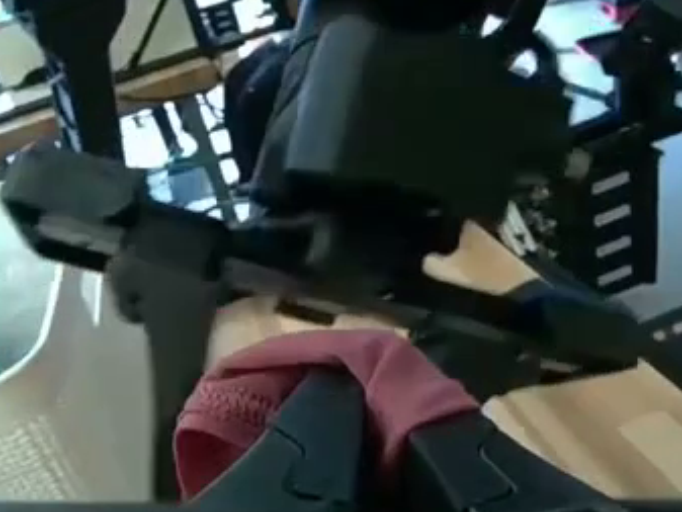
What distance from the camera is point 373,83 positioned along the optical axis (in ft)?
0.47

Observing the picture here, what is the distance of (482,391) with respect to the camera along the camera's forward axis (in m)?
0.18

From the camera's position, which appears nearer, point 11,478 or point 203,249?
point 203,249

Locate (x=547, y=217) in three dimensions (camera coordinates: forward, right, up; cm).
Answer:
(76.6, 23.5, 4.4)

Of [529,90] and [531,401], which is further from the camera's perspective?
[531,401]

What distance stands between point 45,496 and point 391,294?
0.20 m

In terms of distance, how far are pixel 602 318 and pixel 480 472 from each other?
5.42 inches

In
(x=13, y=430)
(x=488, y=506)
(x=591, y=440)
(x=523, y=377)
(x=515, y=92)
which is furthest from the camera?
(x=591, y=440)

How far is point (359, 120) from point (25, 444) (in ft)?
0.70

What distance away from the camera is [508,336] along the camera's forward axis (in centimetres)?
19.4

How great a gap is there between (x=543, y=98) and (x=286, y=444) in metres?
0.10

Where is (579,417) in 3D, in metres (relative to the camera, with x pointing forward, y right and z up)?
(0.448, 0.160, -0.109)

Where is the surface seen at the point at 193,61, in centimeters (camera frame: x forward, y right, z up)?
(205.0, -46.9, 61.3)

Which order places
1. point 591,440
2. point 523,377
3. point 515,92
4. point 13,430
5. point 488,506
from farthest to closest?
1. point 591,440
2. point 13,430
3. point 523,377
4. point 515,92
5. point 488,506

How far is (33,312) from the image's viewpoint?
20.54 inches

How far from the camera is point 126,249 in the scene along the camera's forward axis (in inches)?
6.51

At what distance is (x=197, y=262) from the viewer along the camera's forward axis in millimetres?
170

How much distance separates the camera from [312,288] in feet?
0.61

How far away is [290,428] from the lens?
74mm

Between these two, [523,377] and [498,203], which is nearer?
[498,203]

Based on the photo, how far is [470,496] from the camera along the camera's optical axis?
6.1 centimetres

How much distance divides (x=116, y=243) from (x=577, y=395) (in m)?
0.39
